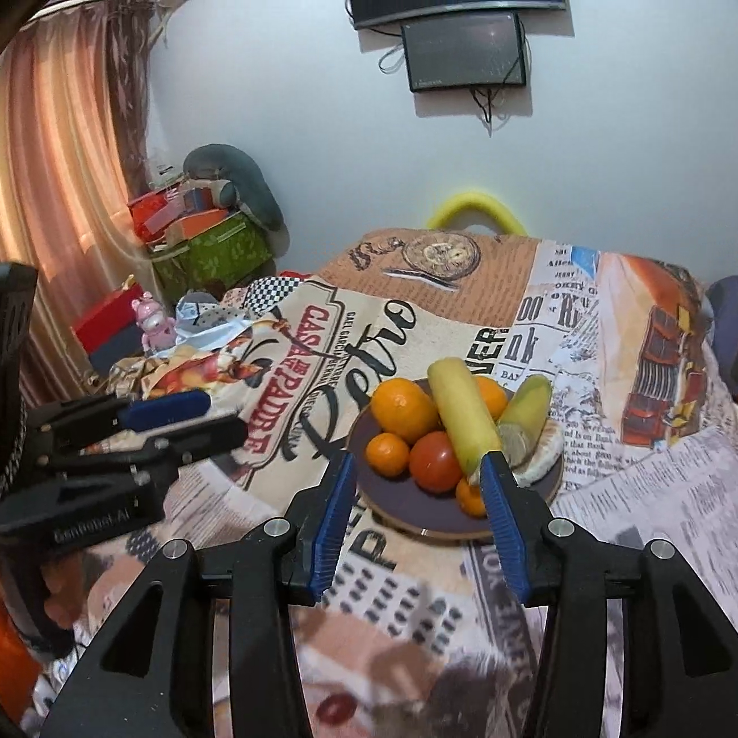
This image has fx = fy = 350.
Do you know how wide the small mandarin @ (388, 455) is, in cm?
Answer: 3.7 cm
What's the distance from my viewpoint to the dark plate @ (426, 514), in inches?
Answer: 10.1 in
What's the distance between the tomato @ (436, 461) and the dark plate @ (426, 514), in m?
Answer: 0.043 m
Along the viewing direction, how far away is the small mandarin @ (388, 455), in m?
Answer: 0.277 m
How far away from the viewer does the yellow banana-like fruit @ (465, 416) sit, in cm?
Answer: 25.2 cm
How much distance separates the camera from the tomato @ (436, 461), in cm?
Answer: 26.2 cm
